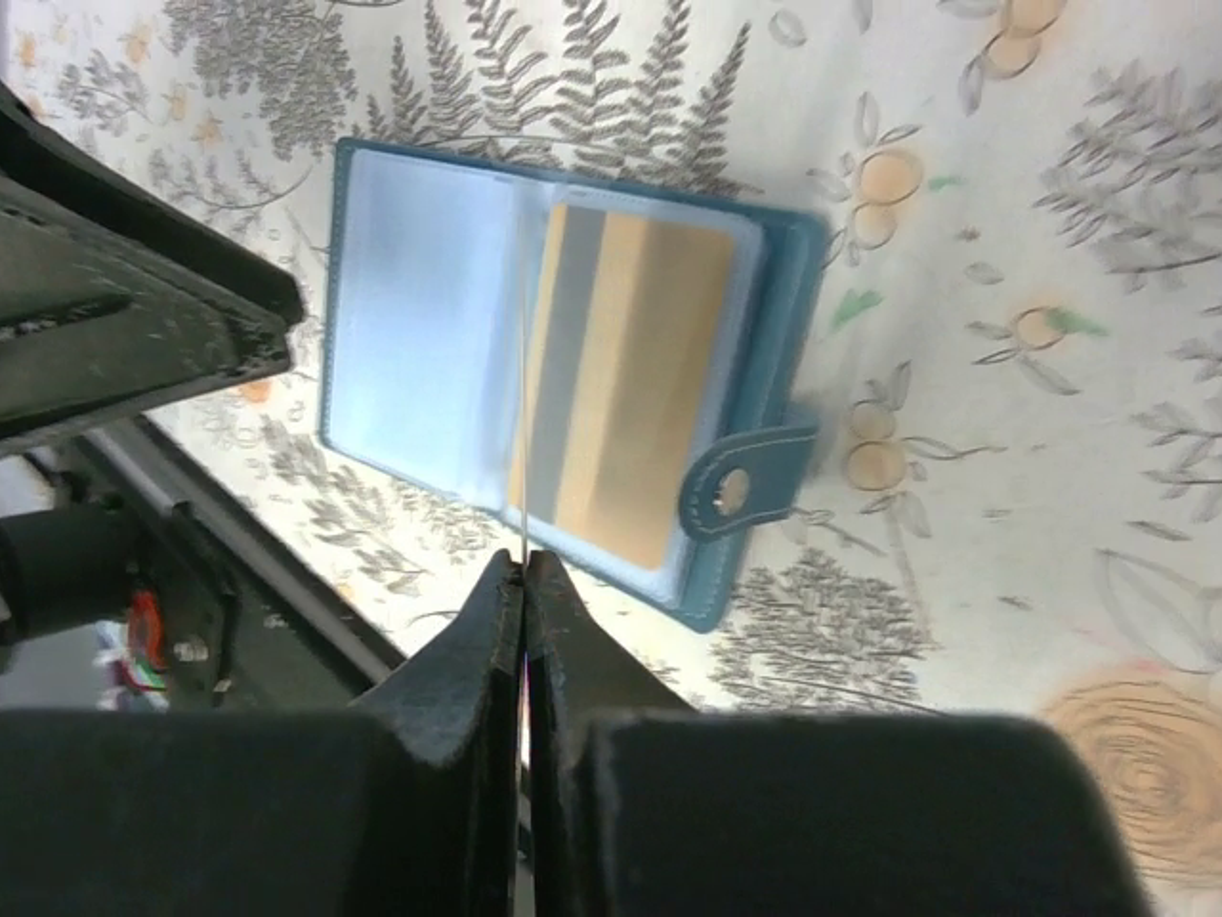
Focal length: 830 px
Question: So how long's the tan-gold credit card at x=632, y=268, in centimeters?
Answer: About 8.4 cm.

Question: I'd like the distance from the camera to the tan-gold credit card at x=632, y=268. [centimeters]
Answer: Roughly 20.3 cm from the viewpoint.

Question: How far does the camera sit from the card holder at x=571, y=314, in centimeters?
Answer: Approximately 21.7 cm.

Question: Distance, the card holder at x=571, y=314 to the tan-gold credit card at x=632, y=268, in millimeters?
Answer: Around 22 mm, point to point.

